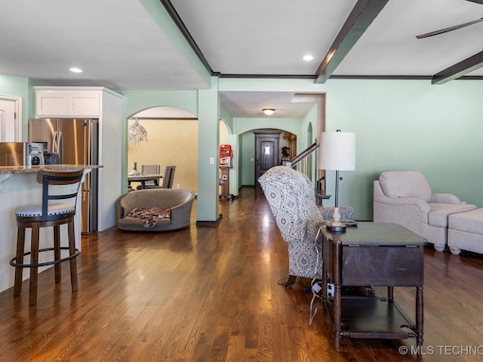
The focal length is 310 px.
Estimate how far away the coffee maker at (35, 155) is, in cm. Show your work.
Opposite edges: (35, 142), (35, 165)
Actual size ≈ 25.9 cm
Size in the image = 165 − 142 = 23 px
Depth = focal length × actual size ÷ size in the image = 310 × 25.9 ÷ 23 = 349.1 cm
